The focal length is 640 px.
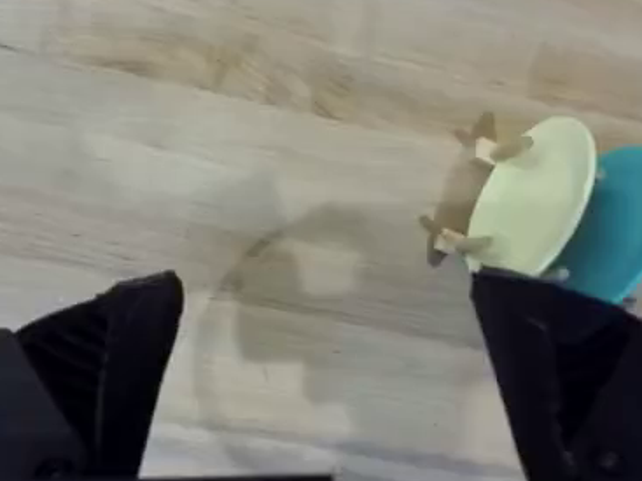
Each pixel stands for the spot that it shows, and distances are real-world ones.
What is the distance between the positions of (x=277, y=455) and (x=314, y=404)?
1.68 inches

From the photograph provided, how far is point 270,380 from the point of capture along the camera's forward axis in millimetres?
440

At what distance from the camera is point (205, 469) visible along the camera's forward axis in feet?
1.432

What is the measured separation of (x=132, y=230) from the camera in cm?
43.4

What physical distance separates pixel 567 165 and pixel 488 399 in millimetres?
181

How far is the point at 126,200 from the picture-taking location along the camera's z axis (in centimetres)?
43.3

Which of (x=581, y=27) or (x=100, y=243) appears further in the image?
(x=581, y=27)

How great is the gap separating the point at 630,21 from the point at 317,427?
0.369m

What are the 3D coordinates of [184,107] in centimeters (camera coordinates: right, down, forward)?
(-9.3, -9.1, 43.7)

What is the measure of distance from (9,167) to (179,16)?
6.01 inches

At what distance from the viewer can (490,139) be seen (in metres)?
0.455

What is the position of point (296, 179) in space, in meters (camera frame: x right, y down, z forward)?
(-0.017, -0.042, 0.443)

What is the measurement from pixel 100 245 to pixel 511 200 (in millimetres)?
273

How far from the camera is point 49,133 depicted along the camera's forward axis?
0.430 meters

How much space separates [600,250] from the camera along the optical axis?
39.0 cm

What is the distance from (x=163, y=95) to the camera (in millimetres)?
436

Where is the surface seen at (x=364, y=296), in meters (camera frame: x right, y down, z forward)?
(0.030, 0.039, 0.446)

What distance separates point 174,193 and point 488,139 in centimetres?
22.4

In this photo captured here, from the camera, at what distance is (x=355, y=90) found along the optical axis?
44.7cm
